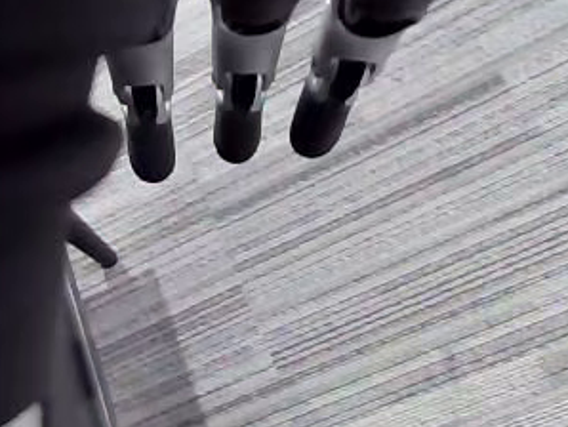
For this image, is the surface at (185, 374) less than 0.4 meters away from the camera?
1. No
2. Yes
1
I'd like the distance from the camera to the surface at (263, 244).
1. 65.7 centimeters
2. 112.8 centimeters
1
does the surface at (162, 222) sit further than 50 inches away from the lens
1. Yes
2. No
2
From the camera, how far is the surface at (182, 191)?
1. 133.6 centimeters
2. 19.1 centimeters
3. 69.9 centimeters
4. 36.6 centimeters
3
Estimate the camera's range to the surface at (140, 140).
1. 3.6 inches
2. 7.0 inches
2
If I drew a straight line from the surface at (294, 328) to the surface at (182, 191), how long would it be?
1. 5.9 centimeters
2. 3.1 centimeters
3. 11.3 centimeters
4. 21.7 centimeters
4
